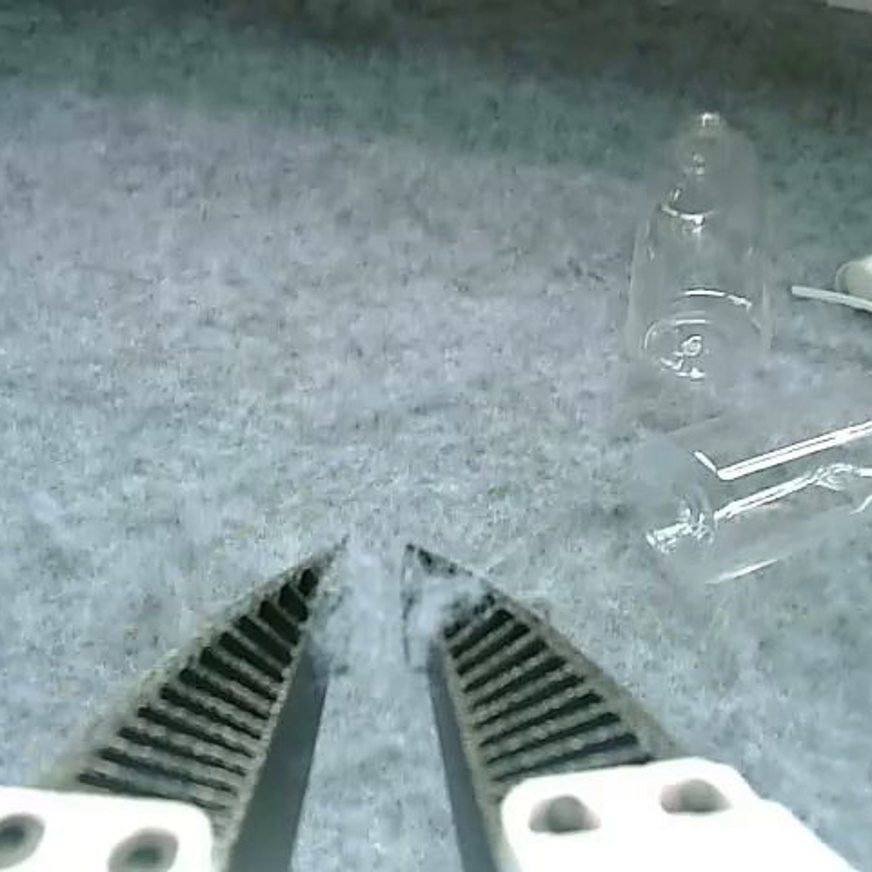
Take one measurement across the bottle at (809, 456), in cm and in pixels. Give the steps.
Real span ≈ 4.7 cm
Endpoints: (790, 398), (834, 531)
Span in the image = sqrt((834 - 790)^2 + (531 - 398)^2) = 140 px
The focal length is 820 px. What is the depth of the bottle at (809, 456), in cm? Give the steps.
Depth = focal length * real span / span in the image = 820 * 4.7 / 140 = 27.5 cm
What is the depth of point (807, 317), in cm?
29.4
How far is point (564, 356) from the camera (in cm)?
27.0
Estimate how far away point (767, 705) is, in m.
0.21
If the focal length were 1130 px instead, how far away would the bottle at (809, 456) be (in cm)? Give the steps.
Depth = focal length * real span / span in the image = 1130 * 4.7 / 140 = 37.9 cm
